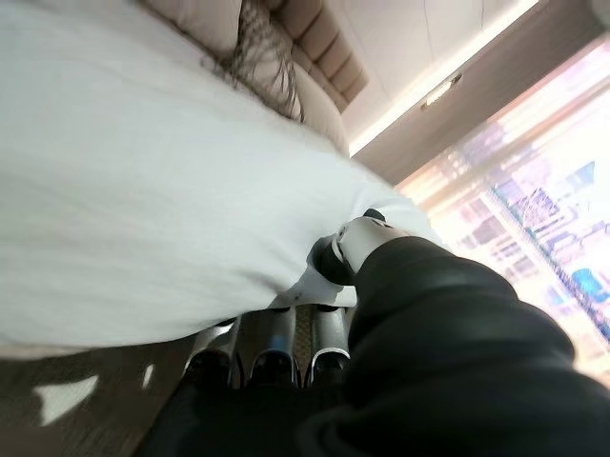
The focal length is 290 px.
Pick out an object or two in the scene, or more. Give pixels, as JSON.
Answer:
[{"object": "duvet", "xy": [124, 218]}]

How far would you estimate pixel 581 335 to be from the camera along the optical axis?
1.884m

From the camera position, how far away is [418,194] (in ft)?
8.463

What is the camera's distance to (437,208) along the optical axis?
8.144ft

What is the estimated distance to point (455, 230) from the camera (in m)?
2.392
